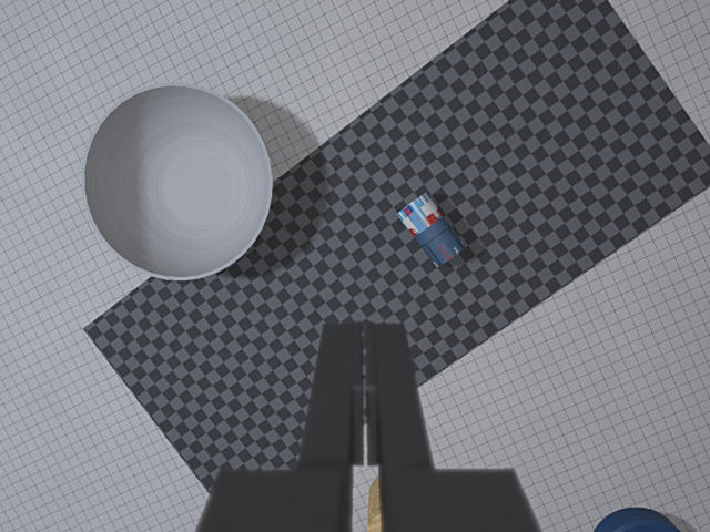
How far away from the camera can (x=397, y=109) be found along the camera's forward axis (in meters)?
0.413

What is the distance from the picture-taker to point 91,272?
0.445 meters

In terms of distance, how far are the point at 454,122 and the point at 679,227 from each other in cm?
23.1

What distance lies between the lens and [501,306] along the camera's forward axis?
1.384 feet

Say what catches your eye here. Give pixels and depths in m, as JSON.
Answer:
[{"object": "battery", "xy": [430, 229], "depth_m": 0.387}, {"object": "bowl", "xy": [176, 181], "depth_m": 0.426}]

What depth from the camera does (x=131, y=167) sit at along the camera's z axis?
1.362 feet

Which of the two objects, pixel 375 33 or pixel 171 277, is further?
pixel 375 33

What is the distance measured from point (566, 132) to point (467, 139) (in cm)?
9.0

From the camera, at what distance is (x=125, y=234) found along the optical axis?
0.406 metres

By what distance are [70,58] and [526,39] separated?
1.426 ft

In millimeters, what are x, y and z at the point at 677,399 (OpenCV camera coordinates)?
(309, 128, 421)

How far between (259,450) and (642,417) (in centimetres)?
37.9

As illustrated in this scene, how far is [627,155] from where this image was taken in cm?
40.4

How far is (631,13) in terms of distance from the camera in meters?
0.396

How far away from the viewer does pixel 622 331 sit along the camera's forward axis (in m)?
0.419

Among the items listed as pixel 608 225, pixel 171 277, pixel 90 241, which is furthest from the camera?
pixel 90 241

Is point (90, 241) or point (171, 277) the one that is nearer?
point (171, 277)

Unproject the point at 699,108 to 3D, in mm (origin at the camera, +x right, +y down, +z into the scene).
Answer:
(313, -144, 399)
